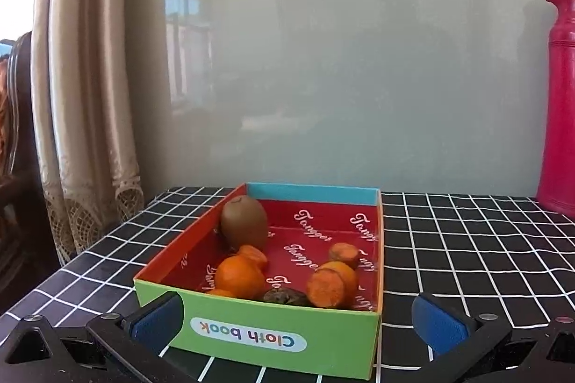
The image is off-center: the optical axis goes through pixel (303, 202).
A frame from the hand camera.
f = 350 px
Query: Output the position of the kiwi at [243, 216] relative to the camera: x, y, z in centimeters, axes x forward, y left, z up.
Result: (34.5, 5.6, -0.5)
